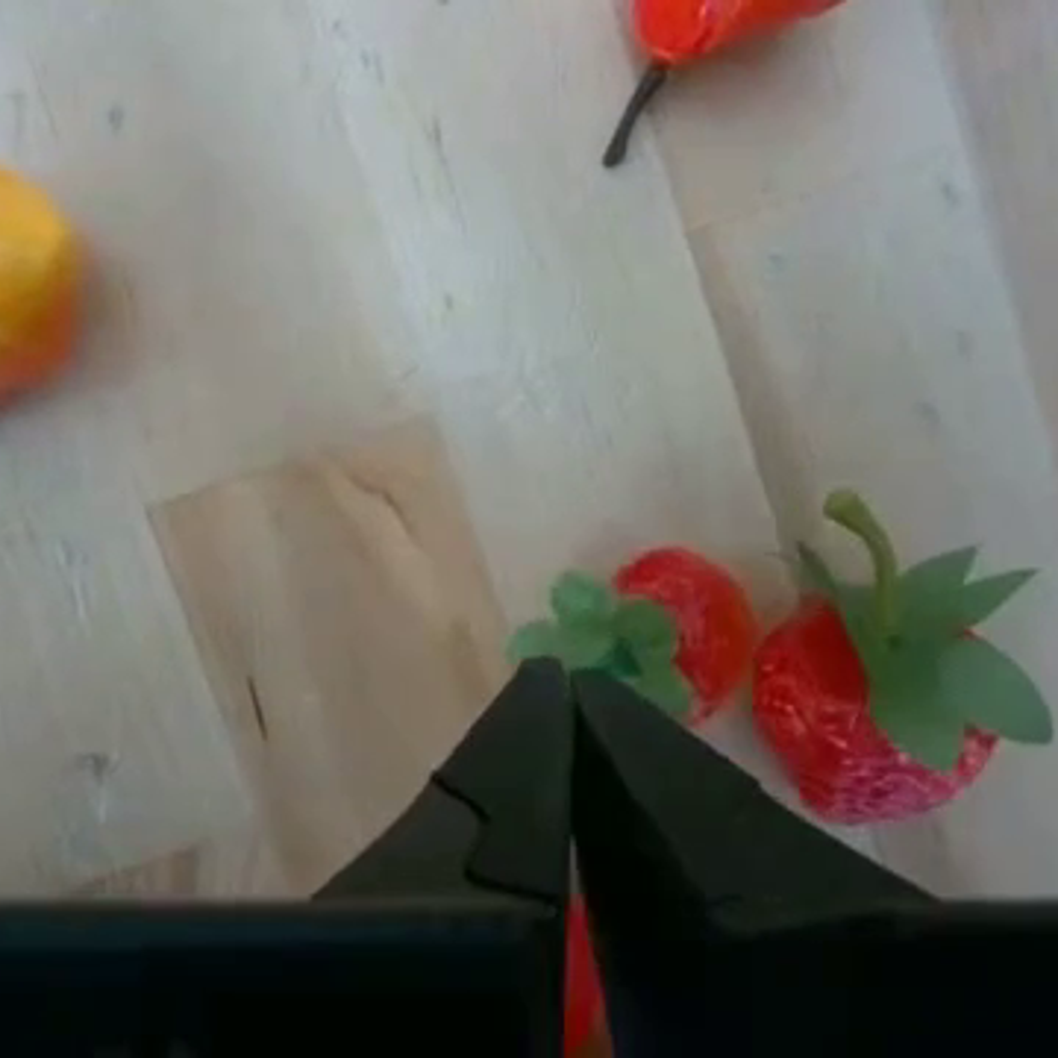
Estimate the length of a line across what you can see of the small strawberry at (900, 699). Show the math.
Actual span ≈ 4.2 cm
Opposite edges: (848, 821), (965, 552)
Span in the image = √((965 - 848)² + (821 - 552)²) = 293 px
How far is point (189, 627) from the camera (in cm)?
13.5
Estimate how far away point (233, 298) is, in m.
0.13
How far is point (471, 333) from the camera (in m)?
0.14
